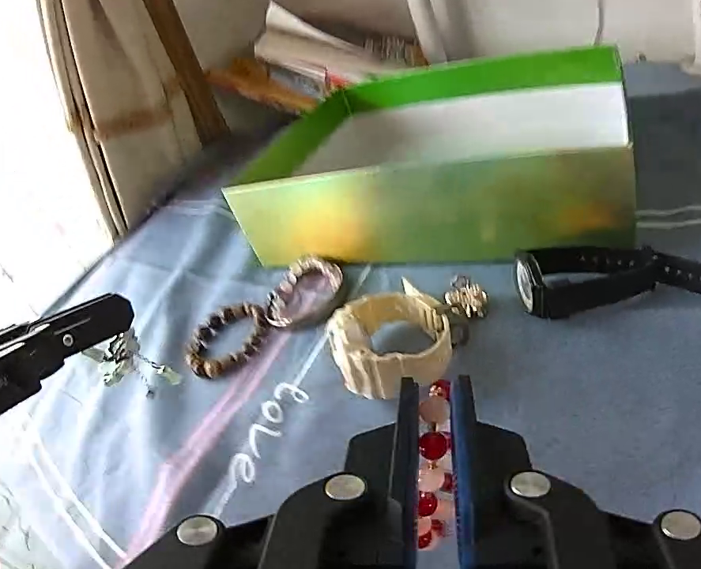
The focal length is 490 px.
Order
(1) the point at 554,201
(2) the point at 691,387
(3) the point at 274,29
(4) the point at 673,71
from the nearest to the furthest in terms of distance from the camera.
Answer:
1. (2) the point at 691,387
2. (1) the point at 554,201
3. (4) the point at 673,71
4. (3) the point at 274,29

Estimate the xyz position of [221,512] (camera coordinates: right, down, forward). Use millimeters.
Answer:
(-69, 115, 223)

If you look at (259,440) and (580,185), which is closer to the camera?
(580,185)

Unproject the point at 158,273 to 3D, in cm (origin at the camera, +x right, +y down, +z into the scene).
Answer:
(-19.4, -1.0, 46.4)

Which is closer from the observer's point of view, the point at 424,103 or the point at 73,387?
the point at 73,387

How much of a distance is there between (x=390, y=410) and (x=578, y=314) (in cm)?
10.9

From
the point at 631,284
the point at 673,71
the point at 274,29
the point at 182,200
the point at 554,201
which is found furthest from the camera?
the point at 182,200

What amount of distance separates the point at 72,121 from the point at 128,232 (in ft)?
0.547

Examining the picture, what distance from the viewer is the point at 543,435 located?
191 mm

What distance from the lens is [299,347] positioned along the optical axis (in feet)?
0.982

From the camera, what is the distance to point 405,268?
0.318 metres

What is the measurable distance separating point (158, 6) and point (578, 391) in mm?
665

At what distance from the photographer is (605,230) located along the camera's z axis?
238mm

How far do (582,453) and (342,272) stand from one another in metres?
0.201

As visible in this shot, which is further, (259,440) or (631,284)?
(259,440)

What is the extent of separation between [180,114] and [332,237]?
405mm

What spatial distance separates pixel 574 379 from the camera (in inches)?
8.06

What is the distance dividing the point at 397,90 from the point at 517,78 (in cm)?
11.9

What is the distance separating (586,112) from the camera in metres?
0.364

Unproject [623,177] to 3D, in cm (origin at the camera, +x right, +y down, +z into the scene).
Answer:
(13.6, -5.4, 21.3)

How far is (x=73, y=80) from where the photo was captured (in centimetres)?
48.2

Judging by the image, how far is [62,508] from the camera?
0.856ft

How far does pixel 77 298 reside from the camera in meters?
0.507
